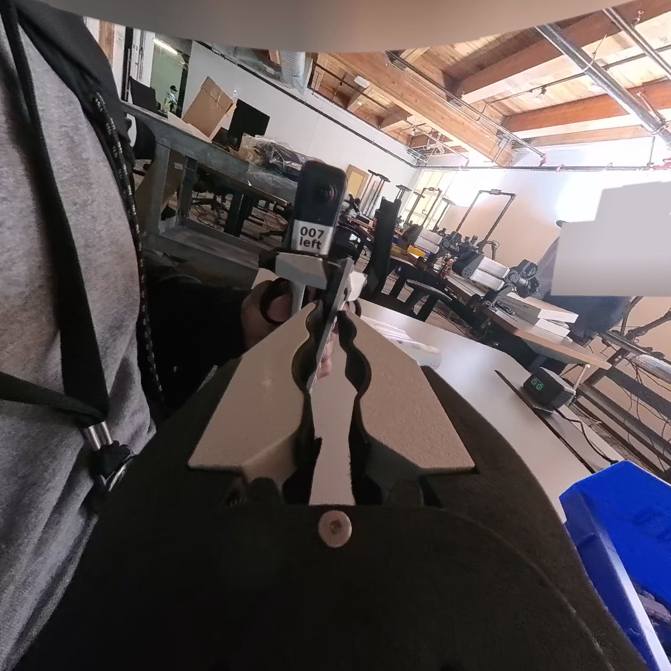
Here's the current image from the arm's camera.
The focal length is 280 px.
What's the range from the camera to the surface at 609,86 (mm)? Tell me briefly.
Looks like 2842 millimeters.
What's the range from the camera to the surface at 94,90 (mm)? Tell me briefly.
Looks like 155 millimeters.
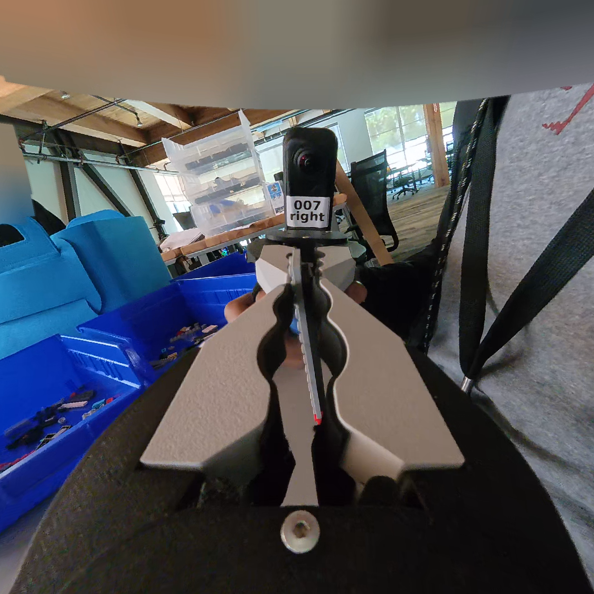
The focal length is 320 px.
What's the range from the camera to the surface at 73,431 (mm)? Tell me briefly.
Looks like 304 millimeters.
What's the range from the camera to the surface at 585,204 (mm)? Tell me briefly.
Looks like 116 millimeters.
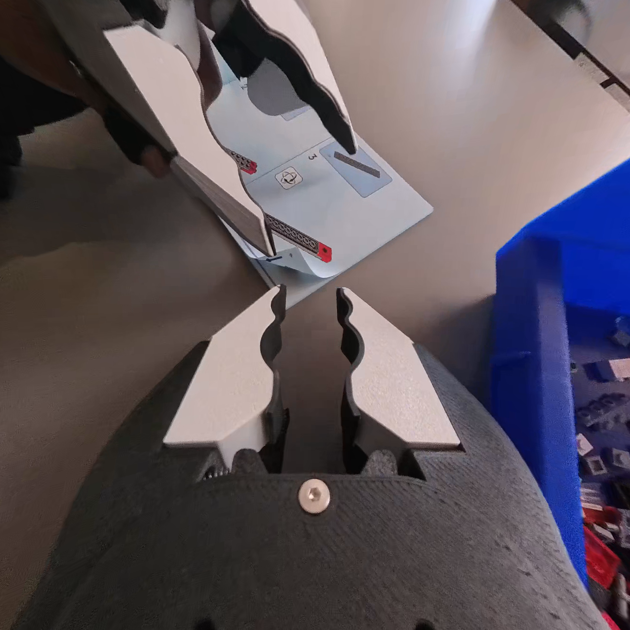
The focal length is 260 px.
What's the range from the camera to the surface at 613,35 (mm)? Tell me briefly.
Looks like 239 millimeters.
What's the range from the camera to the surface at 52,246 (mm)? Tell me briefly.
Looks like 183 millimeters.
